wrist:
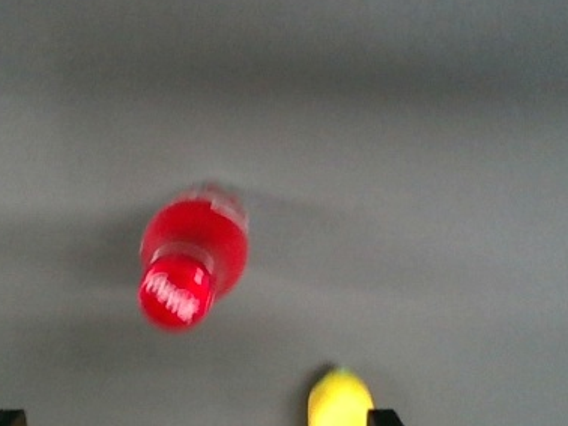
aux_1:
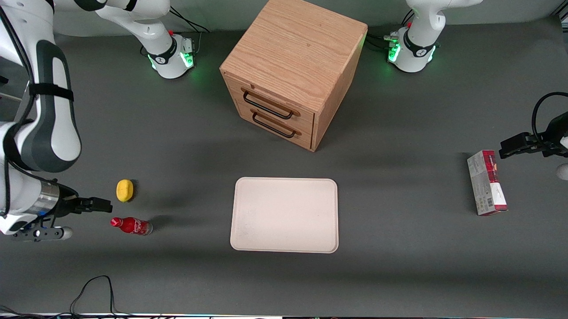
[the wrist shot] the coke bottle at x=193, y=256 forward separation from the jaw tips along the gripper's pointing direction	6.4 cm
